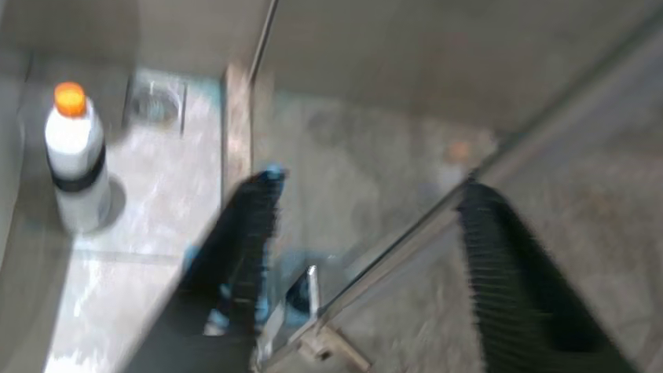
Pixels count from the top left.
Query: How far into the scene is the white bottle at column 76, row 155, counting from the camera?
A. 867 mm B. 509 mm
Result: B.
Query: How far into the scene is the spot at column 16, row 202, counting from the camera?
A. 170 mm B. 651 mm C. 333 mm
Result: B.
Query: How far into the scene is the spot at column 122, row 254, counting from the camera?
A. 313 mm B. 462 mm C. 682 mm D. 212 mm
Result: C.
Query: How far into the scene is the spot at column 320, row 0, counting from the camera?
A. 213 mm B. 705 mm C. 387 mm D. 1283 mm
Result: B.
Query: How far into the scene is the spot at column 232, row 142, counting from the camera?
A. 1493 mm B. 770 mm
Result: B.
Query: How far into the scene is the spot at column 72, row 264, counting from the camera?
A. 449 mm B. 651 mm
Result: B.
